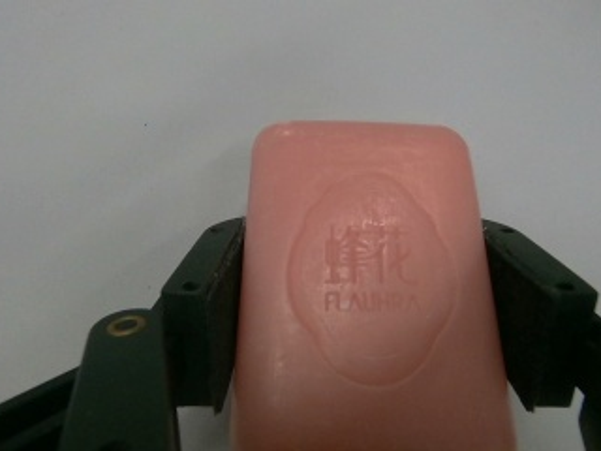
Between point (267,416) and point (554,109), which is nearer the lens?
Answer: point (267,416)
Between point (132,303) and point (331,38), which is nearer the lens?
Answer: point (132,303)
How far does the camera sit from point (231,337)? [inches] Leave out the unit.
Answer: 3.1
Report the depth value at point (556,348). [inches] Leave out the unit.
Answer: 2.7
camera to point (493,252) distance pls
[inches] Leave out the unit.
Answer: 3.3
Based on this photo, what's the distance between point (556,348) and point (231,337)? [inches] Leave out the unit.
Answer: 2.3
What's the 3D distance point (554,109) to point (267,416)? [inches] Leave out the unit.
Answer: 5.1
